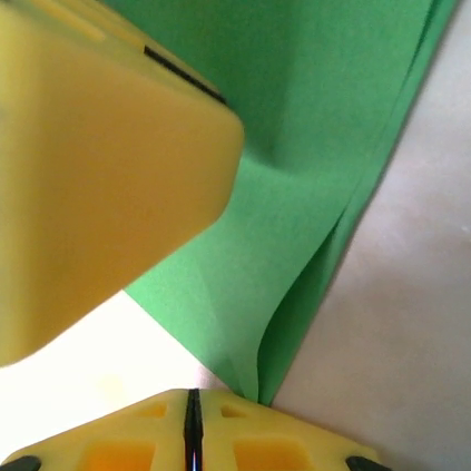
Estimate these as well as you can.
The green sheet near (319,57), left or right of the fingertips, and how much? Answer in cm. Tell me briefly.
It's 1.7 centimetres to the right.
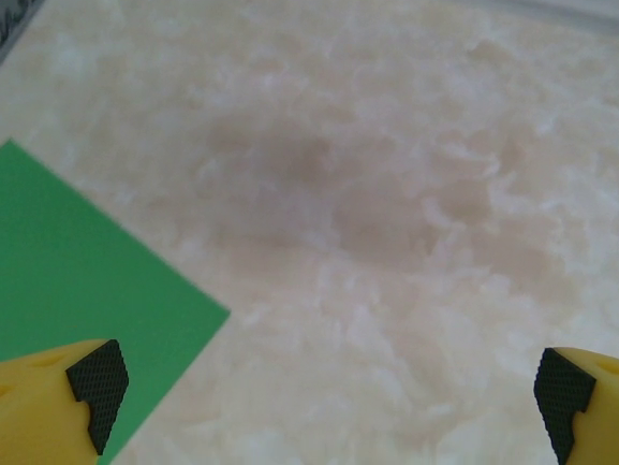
The green paper near (73,279), left or right of the fingertips, and how much? Answer in cm. Tell me briefly.
It's 15.5 centimetres to the left.
